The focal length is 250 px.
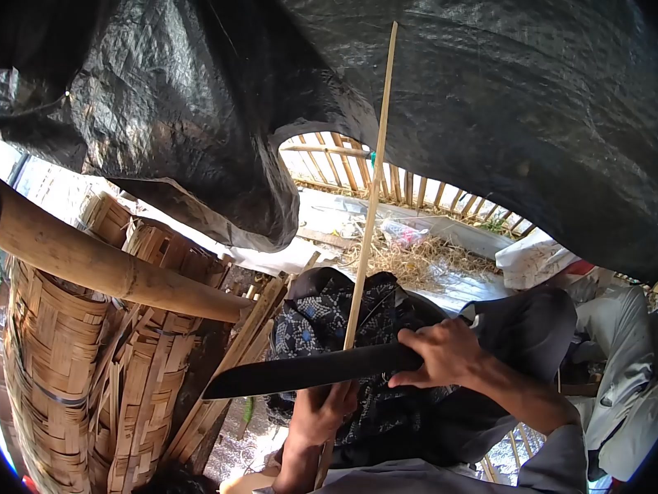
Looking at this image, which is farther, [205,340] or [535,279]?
[535,279]

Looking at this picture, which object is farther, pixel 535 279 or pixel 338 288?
pixel 535 279

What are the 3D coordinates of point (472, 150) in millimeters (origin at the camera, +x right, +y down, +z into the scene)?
(421, -275, 609)

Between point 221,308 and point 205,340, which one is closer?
point 221,308

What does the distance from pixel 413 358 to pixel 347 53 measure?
24.69 inches

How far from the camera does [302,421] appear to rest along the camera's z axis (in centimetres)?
22.5

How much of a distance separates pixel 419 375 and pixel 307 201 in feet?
4.520

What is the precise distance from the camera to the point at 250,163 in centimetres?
65.9

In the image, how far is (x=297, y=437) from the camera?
22.0cm

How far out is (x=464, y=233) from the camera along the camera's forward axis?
115.5 centimetres

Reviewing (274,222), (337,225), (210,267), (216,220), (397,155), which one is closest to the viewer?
(210,267)

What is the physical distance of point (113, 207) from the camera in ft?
2.130

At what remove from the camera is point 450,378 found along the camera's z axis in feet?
0.840

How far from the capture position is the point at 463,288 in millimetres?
1085

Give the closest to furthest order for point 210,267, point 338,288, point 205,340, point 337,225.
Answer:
1. point 338,288
2. point 210,267
3. point 205,340
4. point 337,225

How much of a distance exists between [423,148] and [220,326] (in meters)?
0.862

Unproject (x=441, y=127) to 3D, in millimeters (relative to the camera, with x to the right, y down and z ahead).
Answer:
(318, -332, 605)

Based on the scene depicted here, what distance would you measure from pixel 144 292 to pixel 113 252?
0.315 feet

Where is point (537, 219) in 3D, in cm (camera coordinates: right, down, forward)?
(70.6, -8.2, 63.7)

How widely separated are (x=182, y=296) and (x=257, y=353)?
287mm

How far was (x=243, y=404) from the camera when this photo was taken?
59.5 centimetres

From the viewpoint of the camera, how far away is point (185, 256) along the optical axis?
0.562m

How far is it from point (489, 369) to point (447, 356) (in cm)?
6.4
